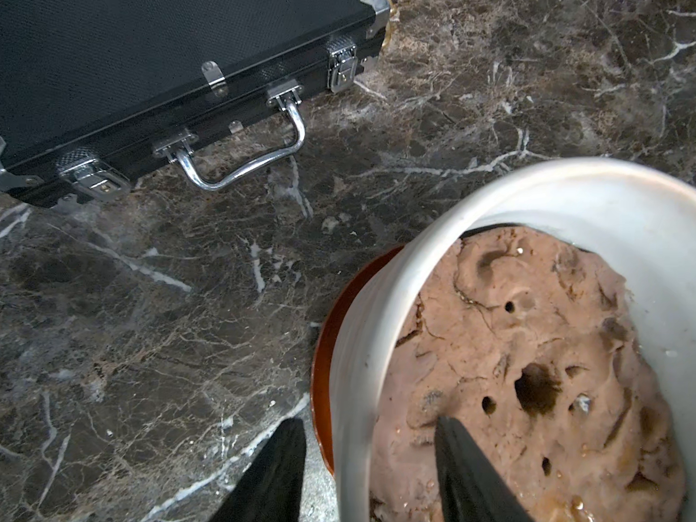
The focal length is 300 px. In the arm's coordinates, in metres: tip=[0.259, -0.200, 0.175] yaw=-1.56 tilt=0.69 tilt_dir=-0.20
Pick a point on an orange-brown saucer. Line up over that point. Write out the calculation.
Orange-brown saucer: at (323, 353)
Where the gripper would land: (369, 431)
Gap right in the image ≈ -0.012 m
Gap up in the image ≈ 0.011 m
Image right, in the arm's axes = (cos(yaw), sin(yaw)) = (cos(-1.56), sin(-1.56)) = (0.011, -1.000)
Image up, in the arm's axes = (-sin(yaw), cos(yaw)) = (1.000, 0.011)
Move = gap right × image right + gap up × image up = -0.012 × (0.011, -1.000) + 0.011 × (1.000, 0.011) = (0.011, 0.012) m
New position = tip + move = (0.259, -0.200) + (0.011, 0.012) = (0.270, -0.188) m
Distance to move = √(0.011² + 0.012²) = 0.016 m
Lined up to begin with (within 0.02 m)? 0.016 < 0.02, so yes
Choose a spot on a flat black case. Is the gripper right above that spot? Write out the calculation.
Flat black case: at (132, 69)
Where the gripper would land: (369, 431)
Gap right in the image ≈ -0.141 m
Gap up in the image ≈ 0.188 m
Image right, in the arm's axes = (cos(yaw), sin(yaw)) = (cos(-1.56), sin(-1.56)) = (0.011, -1.000)
Image up, in the arm's axes = (-sin(yaw), cos(yaw)) = (1.000, 0.011)
Move = gap right × image right + gap up × image up = -0.141 × (0.011, -1.000) + 0.188 × (1.000, 0.011) = (0.186, 0.143) m
New position = tip + move = (0.259, -0.200) + (0.186, 0.143) = (0.445, -0.057) m
Distance to move = √(0.186² + 0.143²) = 0.235 m
Lined up (within 0.02 m)? 0.235 ≥ 0.02, so no
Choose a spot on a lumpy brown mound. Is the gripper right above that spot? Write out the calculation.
Lumpy brown mound: at (529, 372)
Where the gripper would land: (369, 431)
Gap right in the image ≈ 0.097 m
Gap up in the image ≈ 0.006 m
Image right, in the arm's axes = (cos(yaw), sin(yaw)) = (cos(-1.56), sin(-1.56)) = (0.011, -1.000)
Image up, in the arm's axes = (-sin(yaw), cos(yaw)) = (1.000, 0.011)
Move = gap right × image right + gap up × image up = 0.097 × (0.011, -1.000) + 0.006 × (1.000, 0.011) = (0.007, -0.097) m
New position = tip + move = (0.259, -0.200) + (0.007, -0.097) = (0.266, -0.297) m
Distance to move = √(0.007² + (-0.097)²) = 0.097 m
Lined up (within 0.02 m)? 0.097 ≥ 0.02, so no
